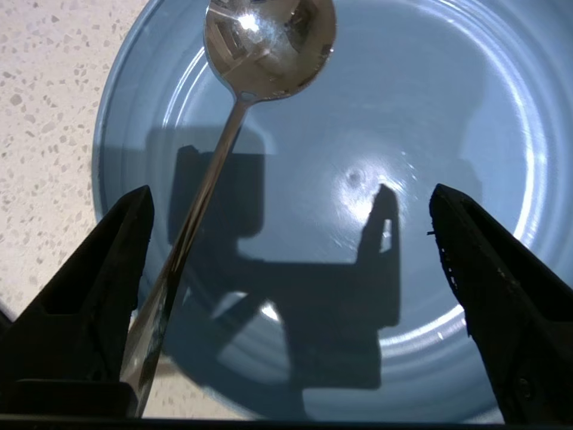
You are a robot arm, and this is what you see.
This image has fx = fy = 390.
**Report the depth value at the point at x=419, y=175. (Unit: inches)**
Looks like 6.6 inches.

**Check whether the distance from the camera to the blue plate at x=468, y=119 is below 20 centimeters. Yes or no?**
yes

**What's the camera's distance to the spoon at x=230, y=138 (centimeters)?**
I'd say 16.4 centimeters.

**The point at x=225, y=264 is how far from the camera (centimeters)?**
It's 17.3 centimeters away.

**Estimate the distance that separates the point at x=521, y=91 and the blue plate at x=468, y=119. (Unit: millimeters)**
It's about 21 millimeters.

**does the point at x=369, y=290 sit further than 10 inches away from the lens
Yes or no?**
no

